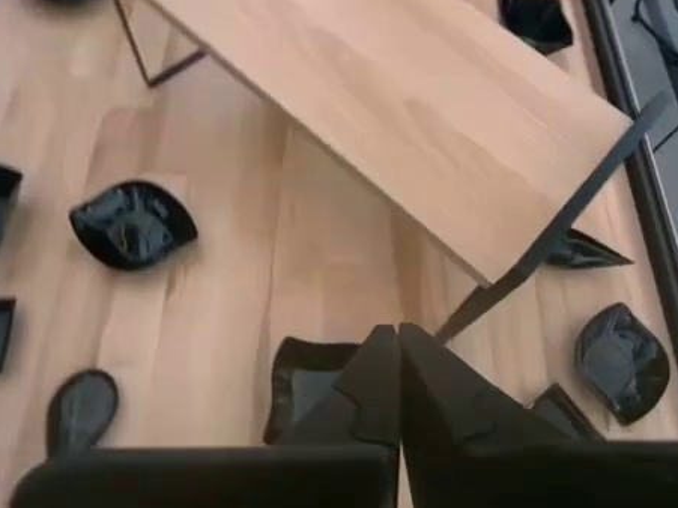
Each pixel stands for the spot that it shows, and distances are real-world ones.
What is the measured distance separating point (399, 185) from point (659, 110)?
0.663 ft

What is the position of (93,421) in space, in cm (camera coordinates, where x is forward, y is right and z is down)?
(37.6, -18.8, 12.9)

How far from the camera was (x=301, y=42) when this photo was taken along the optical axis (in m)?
0.372

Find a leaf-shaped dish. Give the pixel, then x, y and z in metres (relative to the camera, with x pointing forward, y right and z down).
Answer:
[133,224], at (0.433, -0.180, -0.026)

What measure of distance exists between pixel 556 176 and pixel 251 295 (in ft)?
0.878

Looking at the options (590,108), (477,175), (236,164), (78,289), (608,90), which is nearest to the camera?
(477,175)

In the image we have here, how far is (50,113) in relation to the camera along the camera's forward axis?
1.625ft

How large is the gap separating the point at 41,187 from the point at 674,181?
1868 millimetres

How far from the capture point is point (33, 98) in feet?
1.644

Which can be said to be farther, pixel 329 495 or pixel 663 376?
pixel 663 376

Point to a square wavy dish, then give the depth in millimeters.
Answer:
(311, 382), 396 millimeters

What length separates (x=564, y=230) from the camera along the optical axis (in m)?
0.334

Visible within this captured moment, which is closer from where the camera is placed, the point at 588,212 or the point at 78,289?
the point at 78,289

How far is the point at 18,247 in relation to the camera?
435 mm

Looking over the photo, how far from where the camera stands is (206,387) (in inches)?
15.79

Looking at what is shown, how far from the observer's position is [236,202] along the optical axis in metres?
0.475

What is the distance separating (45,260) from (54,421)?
0.141 metres

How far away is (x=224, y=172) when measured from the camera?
1.600 ft

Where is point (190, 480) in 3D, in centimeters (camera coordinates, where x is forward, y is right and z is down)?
(3.5, -1.1, 1.6)
